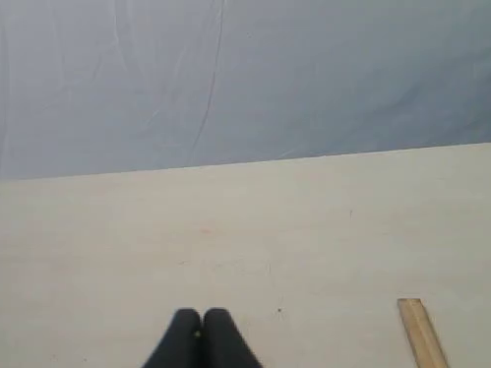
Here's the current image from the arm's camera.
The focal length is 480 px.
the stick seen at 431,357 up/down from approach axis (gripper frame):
15.0 cm down
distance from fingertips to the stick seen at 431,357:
29.8 cm
